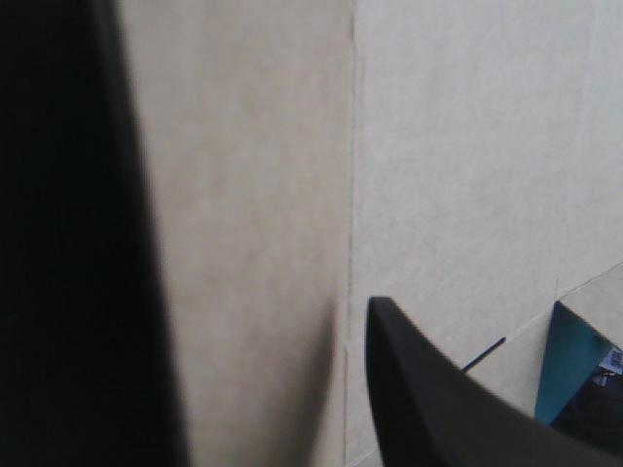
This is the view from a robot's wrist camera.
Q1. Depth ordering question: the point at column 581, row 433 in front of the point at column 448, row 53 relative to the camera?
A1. No.

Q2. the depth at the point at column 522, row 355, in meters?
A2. About 0.276 m.

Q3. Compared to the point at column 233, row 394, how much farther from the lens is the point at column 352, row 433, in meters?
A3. About 0.099 m.

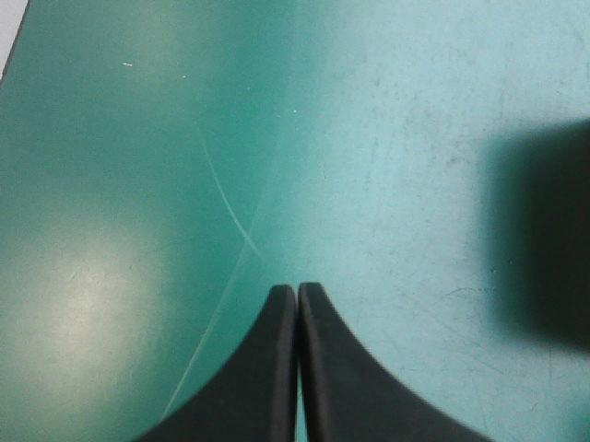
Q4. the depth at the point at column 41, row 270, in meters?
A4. About 0.286 m.

